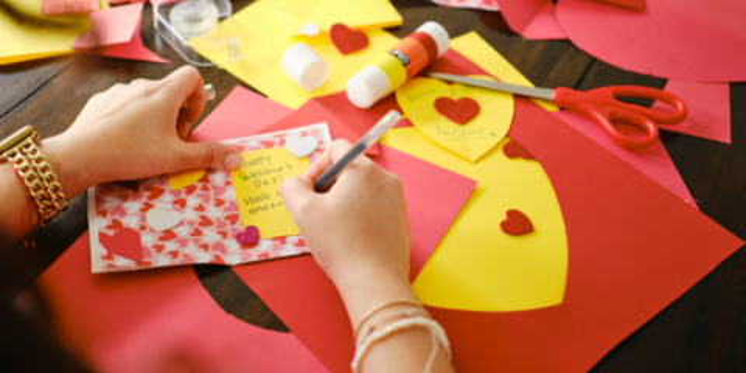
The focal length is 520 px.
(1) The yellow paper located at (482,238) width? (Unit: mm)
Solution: 134 mm.
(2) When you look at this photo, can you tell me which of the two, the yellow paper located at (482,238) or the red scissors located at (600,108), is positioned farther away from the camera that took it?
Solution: The red scissors.
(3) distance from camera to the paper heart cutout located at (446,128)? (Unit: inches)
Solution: 14.9 in.
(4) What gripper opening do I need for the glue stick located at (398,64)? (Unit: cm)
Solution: 2.4 cm.
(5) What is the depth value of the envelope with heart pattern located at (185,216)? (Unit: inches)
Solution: 12.3 in.
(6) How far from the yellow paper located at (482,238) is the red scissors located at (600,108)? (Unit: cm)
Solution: 14.7 cm.
